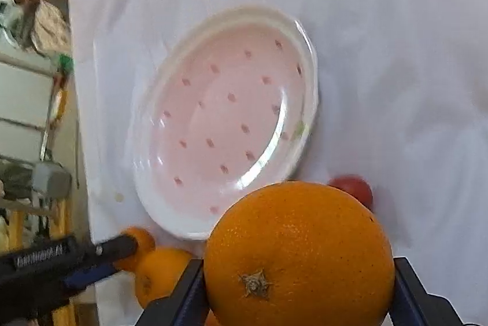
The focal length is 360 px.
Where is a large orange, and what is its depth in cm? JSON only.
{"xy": [298, 263], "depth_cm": 9.2}
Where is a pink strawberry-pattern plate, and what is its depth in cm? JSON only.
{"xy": [226, 112], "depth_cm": 30.2}
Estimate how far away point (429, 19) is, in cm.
20.2
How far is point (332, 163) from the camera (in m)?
0.229
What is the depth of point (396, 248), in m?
0.190
